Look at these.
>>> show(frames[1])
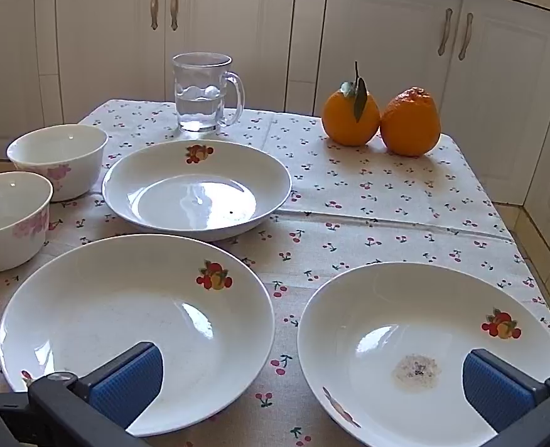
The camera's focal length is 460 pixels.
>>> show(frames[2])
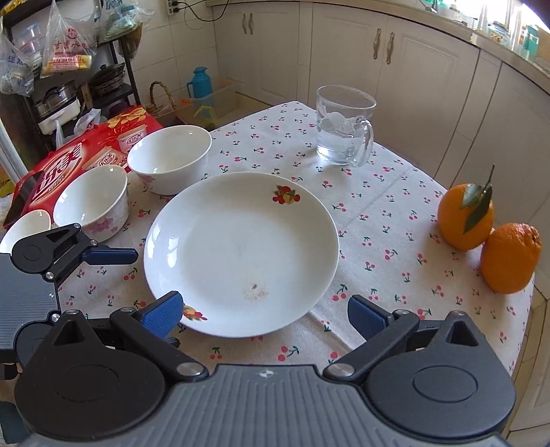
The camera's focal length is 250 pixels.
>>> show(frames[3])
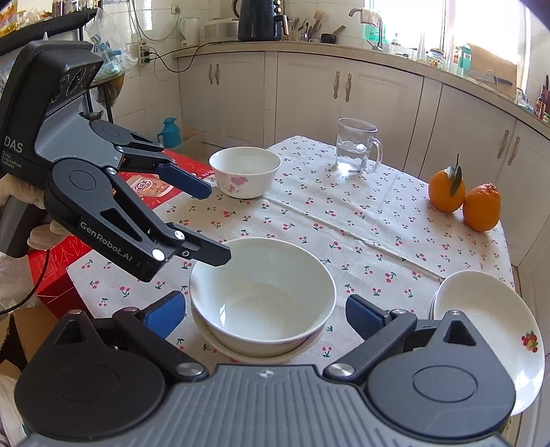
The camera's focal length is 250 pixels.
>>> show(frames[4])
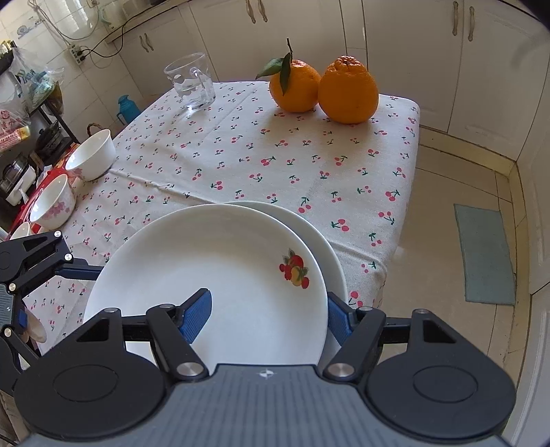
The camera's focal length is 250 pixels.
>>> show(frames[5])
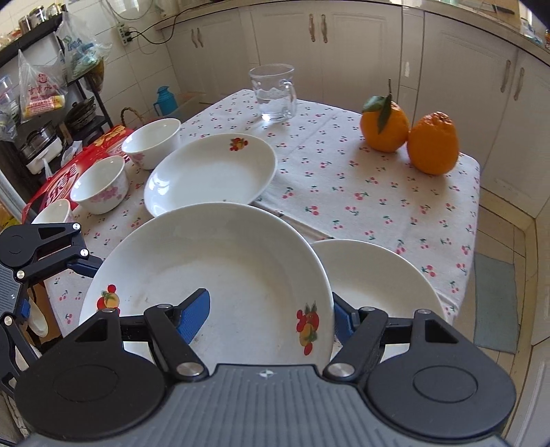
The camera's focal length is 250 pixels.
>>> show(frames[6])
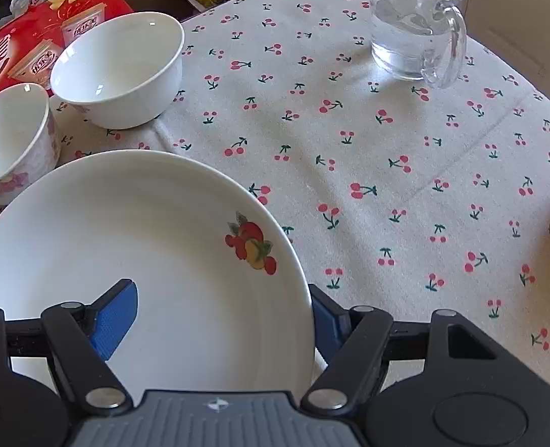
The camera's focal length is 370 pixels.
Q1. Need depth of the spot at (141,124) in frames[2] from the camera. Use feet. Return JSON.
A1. {"answer_ft": 1.6}

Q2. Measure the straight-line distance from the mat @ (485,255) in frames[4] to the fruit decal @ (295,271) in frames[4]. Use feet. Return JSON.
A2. {"answer_ft": 2.9}

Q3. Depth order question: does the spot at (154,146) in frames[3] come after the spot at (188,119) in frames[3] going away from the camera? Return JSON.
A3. {"answer": false}

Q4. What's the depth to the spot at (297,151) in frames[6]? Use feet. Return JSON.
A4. {"answer_ft": 0.8}

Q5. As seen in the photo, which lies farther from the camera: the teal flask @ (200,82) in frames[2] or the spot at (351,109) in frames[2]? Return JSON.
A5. {"answer": "teal flask @ (200,82) in frames[2]"}

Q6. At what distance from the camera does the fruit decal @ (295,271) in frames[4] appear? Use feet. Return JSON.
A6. {"answer_ft": 0.5}

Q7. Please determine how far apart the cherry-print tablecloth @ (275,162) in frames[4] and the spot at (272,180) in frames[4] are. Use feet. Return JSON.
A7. {"answer_ft": 0.1}

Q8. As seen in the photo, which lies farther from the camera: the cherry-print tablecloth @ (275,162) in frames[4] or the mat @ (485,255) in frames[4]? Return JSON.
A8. {"answer": "mat"}

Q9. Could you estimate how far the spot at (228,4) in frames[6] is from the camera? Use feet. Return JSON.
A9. {"answer_ft": 1.1}

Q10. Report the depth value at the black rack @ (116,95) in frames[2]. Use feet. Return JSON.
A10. {"answer_ft": 3.3}

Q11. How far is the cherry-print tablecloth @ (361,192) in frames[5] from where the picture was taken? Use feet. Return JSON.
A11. {"answer_ft": 1.0}

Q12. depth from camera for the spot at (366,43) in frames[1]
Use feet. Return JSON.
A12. {"answer_ft": 4.1}

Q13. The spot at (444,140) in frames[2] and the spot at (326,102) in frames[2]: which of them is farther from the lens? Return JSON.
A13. {"answer": "spot at (444,140) in frames[2]"}

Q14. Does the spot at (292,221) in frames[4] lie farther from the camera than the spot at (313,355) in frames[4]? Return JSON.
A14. {"answer": true}

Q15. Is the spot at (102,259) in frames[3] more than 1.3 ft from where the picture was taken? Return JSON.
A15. {"answer": false}

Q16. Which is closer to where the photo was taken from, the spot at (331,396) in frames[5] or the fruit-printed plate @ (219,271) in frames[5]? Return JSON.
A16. {"answer": "spot at (331,396) in frames[5]"}

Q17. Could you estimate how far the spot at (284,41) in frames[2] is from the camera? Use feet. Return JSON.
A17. {"answer_ft": 3.4}

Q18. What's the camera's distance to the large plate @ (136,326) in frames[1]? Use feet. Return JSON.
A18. {"answer_ft": 1.0}

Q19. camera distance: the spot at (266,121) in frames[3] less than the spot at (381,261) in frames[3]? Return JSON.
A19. {"answer": false}

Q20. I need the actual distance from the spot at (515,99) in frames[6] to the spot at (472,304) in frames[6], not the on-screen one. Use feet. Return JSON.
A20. {"answer_ft": 0.6}

